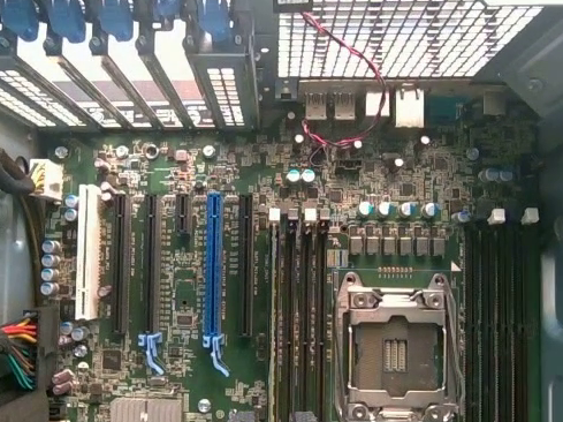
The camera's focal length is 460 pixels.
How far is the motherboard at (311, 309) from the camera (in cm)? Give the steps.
Physical span ≈ 30.9 cm
Edge pixels: (62, 316), (538, 304)
Span in pixels = √((538 − 62)² + (316 − 304)²) = 476 px
Distance = focal length × physical span / span in pixels = 460 × 30.9 / 476 = 29.9 cm
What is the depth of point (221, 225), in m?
0.30
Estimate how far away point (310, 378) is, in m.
0.29
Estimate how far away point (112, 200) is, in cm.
29.6
